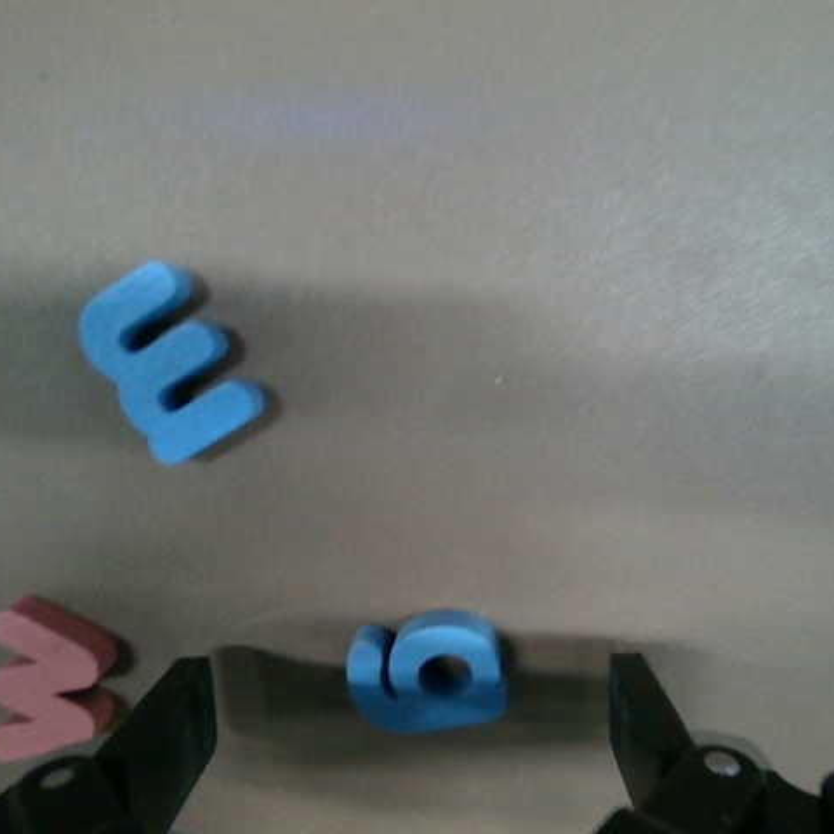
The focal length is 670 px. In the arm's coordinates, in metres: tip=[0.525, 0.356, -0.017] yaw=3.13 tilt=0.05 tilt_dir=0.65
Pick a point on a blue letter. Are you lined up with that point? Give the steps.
Blue letter: at (426, 671)
Spot straight below the gripper: (412, 664)
Error right in the picture ≈ 0.005 m
Error up in the picture ≈ 0.007 m
Picture right, in the arm's axes = (cos(yaw), sin(yaw)) = (cos(3.13), sin(3.13)) = (-1.000, 0.012)
Picture up, in the arm's axes = (-sin(yaw), cos(yaw)) = (-0.012, -1.000)
Move = error right · picture right + error up · picture up = 0.005 · (-1.000, 0.012) + 0.007 · (-0.012, -1.000) = (-0.005, -0.007) m
Target = tip + move = (0.525, 0.356) + (-0.005, -0.007) = (0.520, 0.349) m
Length of the move = √((-0.005)² + (-0.007)²) = 0.009 m
Lined up (within 0.02 m)? 0.009 < 0.02, so yes
